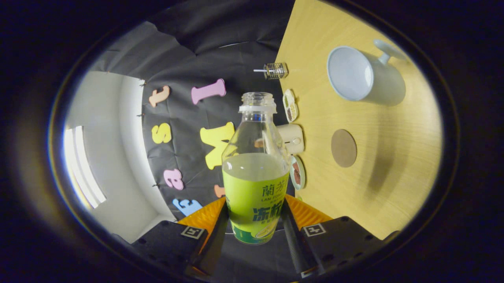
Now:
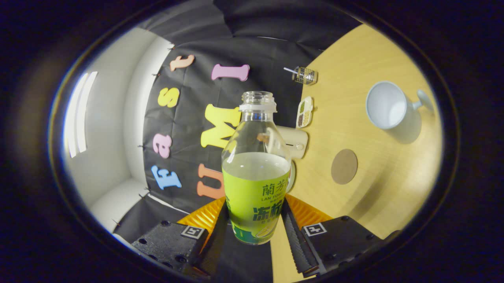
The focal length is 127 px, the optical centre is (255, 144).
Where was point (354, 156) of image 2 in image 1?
[348, 134]
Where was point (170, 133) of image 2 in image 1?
[176, 166]
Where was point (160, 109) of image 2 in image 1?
[158, 147]
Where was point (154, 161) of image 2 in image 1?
[173, 195]
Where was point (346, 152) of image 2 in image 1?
[340, 133]
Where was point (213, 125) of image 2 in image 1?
[213, 147]
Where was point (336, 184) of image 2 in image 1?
[342, 168]
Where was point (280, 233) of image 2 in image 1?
hidden
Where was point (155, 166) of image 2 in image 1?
[175, 199]
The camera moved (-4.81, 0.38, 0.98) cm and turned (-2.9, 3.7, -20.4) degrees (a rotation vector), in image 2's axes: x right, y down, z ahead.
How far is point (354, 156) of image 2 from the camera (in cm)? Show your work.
Match in image 1: (348, 134)
Lens distortion: too large to triangulate
Estimated depth ~ 25.1 cm
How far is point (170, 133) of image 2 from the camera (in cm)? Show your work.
Match in image 1: (176, 166)
Lens distortion: too large to triangulate
Estimated depth ~ 87.6 cm
